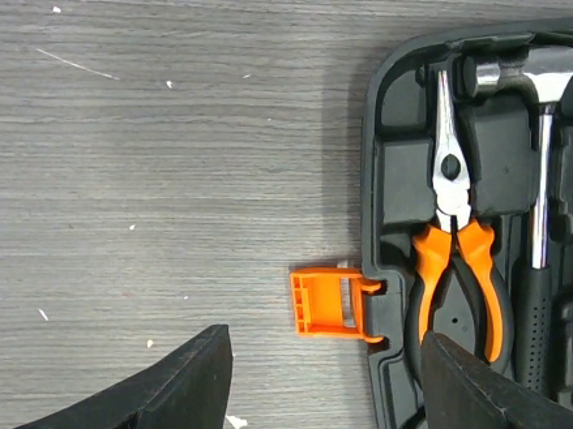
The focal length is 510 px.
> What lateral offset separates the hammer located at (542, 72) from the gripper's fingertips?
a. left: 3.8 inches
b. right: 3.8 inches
b. right: 3.8 inches
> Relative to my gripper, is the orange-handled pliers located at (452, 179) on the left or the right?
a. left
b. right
b. right
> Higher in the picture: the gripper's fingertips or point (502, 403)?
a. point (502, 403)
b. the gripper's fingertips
b. the gripper's fingertips
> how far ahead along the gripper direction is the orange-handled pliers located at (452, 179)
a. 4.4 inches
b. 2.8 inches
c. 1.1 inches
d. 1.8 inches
a. 4.4 inches
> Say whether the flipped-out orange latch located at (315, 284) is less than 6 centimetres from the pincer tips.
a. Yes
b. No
b. No
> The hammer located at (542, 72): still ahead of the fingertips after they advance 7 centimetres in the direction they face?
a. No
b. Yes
b. Yes
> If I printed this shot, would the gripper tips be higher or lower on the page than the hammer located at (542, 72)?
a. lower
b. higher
a. lower
